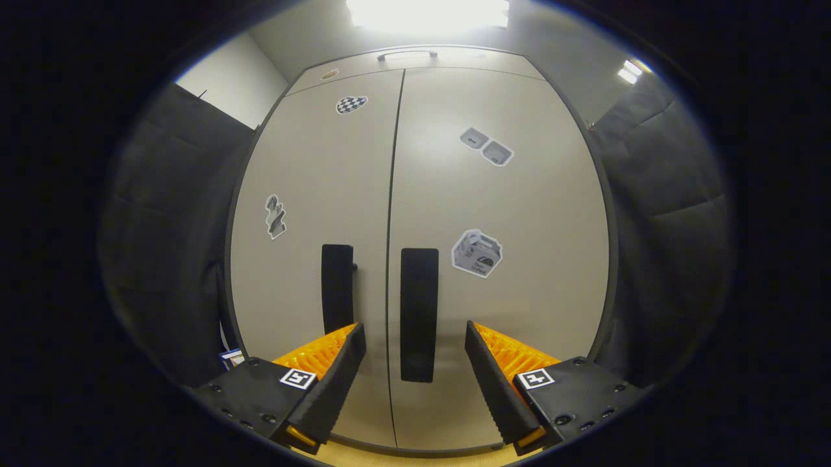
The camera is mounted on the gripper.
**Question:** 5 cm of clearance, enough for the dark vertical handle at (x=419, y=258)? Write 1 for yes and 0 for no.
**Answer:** 1

